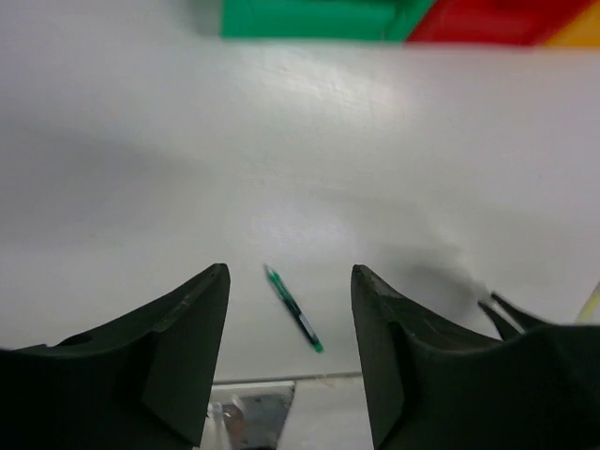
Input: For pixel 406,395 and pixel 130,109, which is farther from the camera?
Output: Pixel 130,109
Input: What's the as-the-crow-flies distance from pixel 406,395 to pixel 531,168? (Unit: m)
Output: 0.378 meters
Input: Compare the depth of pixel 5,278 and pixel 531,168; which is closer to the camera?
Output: Pixel 5,278
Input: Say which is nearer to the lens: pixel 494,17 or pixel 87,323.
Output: Pixel 494,17
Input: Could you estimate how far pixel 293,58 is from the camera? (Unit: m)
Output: 0.248 meters
